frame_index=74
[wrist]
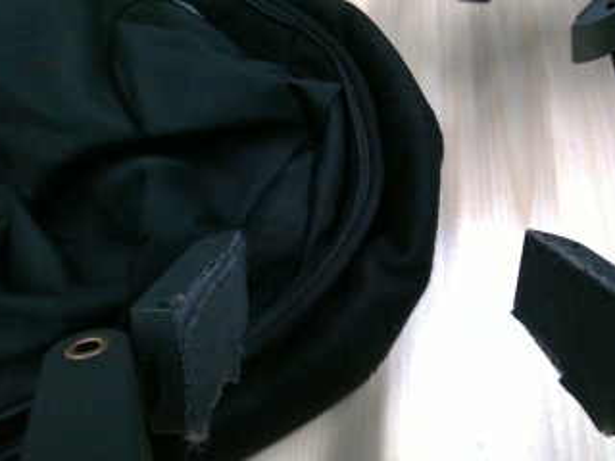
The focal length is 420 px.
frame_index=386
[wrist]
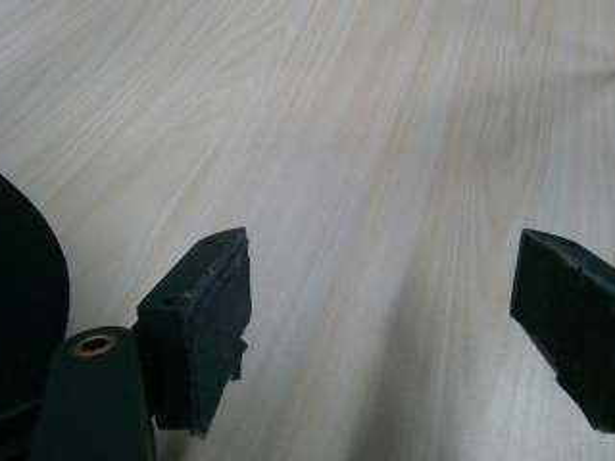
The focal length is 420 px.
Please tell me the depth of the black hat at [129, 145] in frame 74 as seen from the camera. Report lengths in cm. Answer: 17.6 centimeters.
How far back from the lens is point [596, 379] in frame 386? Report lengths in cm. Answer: 7.2 centimeters.
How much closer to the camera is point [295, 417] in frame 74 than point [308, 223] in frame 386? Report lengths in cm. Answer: 7.3 centimeters.
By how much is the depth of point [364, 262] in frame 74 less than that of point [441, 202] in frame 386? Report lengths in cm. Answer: 7.0 centimeters.
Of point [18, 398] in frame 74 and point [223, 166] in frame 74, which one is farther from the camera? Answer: Point [223, 166] in frame 74.
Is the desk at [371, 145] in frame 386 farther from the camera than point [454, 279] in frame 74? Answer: Yes.
